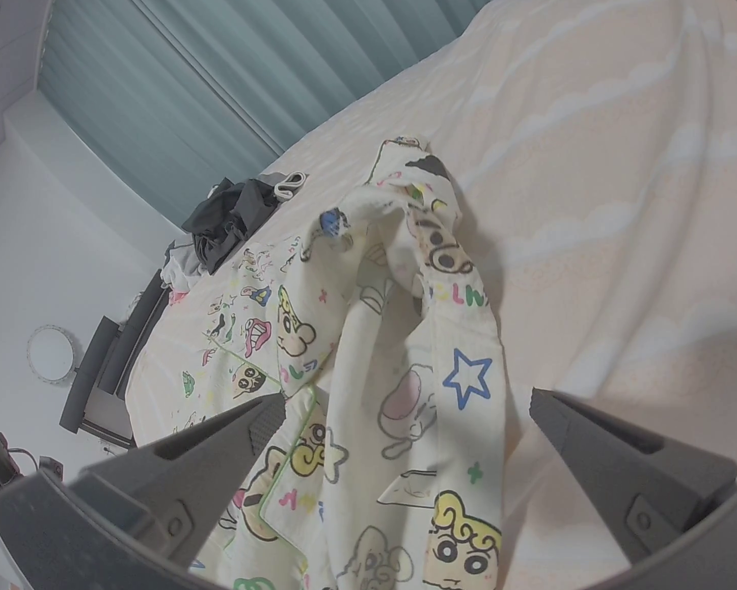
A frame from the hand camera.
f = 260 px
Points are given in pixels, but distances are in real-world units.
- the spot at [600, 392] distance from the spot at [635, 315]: 3.4 cm
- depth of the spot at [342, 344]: 13.2 cm
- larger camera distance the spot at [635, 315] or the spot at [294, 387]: the spot at [294, 387]
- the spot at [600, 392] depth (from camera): 7.7 cm
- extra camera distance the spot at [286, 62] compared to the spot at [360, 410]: 93.7 cm
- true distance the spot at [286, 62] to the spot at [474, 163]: 152.4 cm
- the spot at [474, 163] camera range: 16.2 cm
